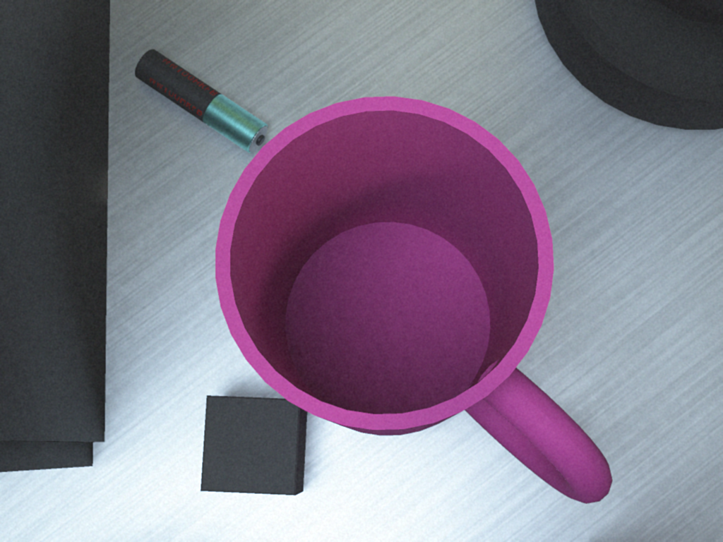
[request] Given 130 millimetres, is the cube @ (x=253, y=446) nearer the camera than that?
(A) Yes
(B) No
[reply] B
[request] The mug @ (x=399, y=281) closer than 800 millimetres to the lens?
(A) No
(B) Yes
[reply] B
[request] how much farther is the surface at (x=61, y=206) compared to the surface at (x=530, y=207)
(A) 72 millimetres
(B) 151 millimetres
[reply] A
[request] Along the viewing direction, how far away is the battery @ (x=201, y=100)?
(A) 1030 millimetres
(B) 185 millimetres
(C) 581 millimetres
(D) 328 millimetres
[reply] D
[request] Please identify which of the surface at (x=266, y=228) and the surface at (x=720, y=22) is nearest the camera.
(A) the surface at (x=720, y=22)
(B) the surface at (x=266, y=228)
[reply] B
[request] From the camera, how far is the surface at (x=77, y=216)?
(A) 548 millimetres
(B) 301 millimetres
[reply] B
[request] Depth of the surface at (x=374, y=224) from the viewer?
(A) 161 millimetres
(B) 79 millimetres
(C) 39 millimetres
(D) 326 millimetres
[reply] D
